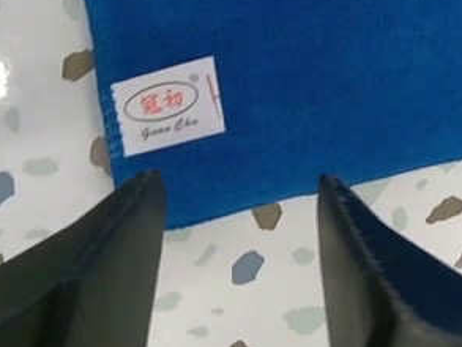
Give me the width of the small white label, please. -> Best guess: 3.6 cm.
